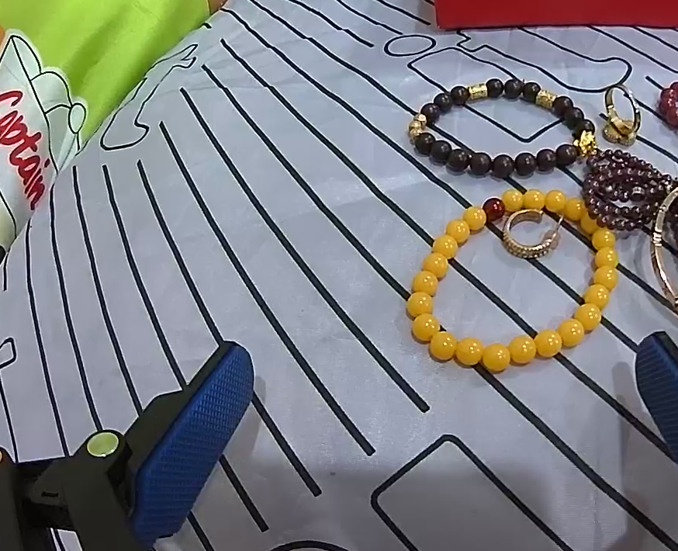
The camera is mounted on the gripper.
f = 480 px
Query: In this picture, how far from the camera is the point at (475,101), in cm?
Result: 18.5 centimeters
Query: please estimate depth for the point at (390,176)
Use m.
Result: 0.171 meters
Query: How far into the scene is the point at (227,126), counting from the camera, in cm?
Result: 21.1 centimeters
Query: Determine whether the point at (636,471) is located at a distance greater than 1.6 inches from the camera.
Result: yes
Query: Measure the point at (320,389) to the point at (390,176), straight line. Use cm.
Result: 8.2 centimeters
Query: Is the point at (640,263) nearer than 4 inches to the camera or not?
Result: no
